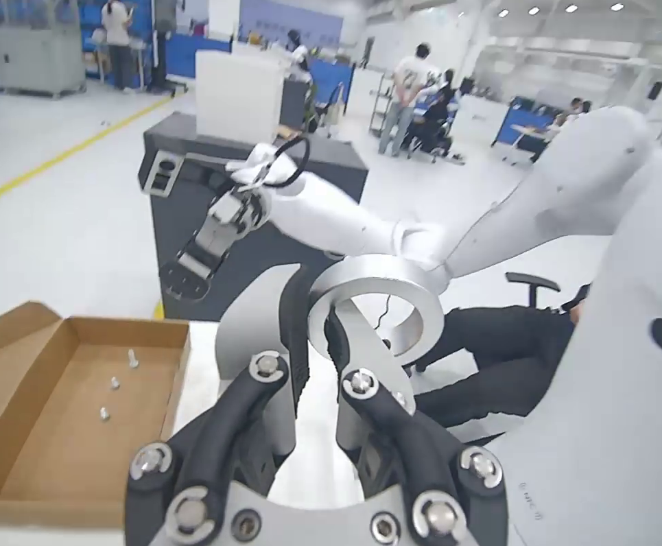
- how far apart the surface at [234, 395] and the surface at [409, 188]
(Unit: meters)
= 4.310
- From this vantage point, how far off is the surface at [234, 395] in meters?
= 0.076
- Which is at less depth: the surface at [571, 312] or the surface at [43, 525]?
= surface at [43, 525]
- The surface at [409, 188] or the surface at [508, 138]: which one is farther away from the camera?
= surface at [508, 138]
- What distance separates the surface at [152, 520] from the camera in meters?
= 0.058
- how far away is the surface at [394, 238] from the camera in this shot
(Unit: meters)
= 0.557
